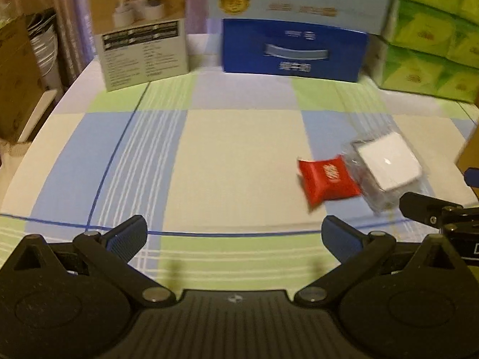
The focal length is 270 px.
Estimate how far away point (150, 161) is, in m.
0.267
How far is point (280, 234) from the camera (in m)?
0.214
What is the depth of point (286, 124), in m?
0.317
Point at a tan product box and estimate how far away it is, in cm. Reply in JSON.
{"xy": [139, 20], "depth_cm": 30.7}
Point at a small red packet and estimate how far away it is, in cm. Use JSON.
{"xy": [329, 178], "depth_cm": 22.9}
